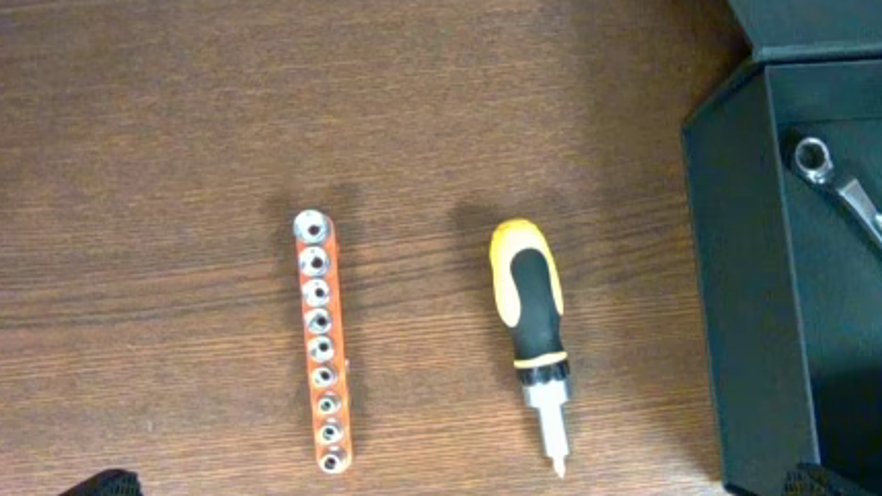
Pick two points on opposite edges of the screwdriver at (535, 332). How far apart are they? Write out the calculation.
Actual size: about 12.1 cm
Edge pixels: (513, 221), (564, 473)
Apparent size = sqrt((564 - 513)^2 + (473 - 221)^2) = 257 px
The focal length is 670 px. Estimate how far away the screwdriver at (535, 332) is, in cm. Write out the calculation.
Depth = focal length * actual size / apparent size = 670 * 12.1 / 257 = 31.5 cm
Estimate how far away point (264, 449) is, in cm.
31.4
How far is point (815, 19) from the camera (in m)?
0.267
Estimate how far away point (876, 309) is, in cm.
33.0
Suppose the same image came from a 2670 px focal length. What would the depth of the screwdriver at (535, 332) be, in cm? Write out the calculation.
Depth = focal length * actual size / apparent size = 2670 * 12.1 / 257 = 125.7 cm
